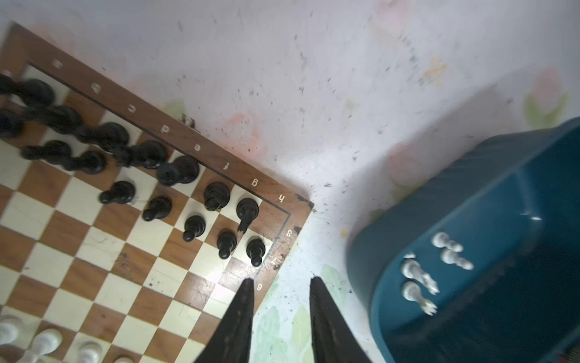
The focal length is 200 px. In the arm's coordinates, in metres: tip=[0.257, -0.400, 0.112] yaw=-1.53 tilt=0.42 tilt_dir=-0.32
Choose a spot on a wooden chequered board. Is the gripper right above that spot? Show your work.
Wooden chequered board: at (103, 275)
Going straight down, the gripper lands at: (266, 232)
Error right in the picture ≈ -0.124 m
Error up in the picture ≈ -0.026 m
Picture right, in the arm's axes = (cos(yaw), sin(yaw)) = (cos(-1.53), sin(-1.53)) = (0.041, -0.999)
Picture up, in the arm's axes = (-sin(yaw), cos(yaw)) = (0.999, 0.041)
Move = error right × picture right + error up × picture up = -0.124 × (0.041, -0.999) + (-0.026) × (0.999, 0.041) = (-0.031, 0.123) m
Goal = tip + move = (0.257, -0.400) + (-0.031, 0.123) = (0.226, -0.277) m
Distance to move = √((-0.031)² + 0.123²) = 0.127 m
Lined up (within 0.02 m)? 0.127 ≥ 0.02, so no
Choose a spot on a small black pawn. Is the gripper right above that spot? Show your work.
Small black pawn: at (158, 209)
Going straight down, the gripper lands at: (266, 232)
Error right in the picture ≈ -0.078 m
Error up in the picture ≈ 0.023 m
Picture right, in the arm's axes = (cos(yaw), sin(yaw)) = (cos(-1.53), sin(-1.53)) = (0.041, -0.999)
Picture up, in the arm's axes = (-sin(yaw), cos(yaw)) = (0.999, 0.041)
Move = error right × picture right + error up × picture up = -0.078 × (0.041, -0.999) + 0.023 × (0.999, 0.041) = (0.020, 0.079) m
Goal = tip + move = (0.257, -0.400) + (0.020, 0.079) = (0.277, -0.321) m
Distance to move = √(0.020² + 0.079²) = 0.081 m
Lined up (within 0.02 m)? 0.081 ≥ 0.02, so no
